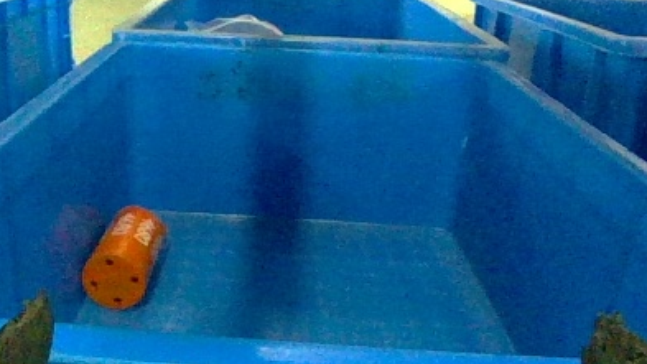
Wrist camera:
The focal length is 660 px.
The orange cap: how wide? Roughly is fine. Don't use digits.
four centimetres
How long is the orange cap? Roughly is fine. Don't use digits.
eight centimetres
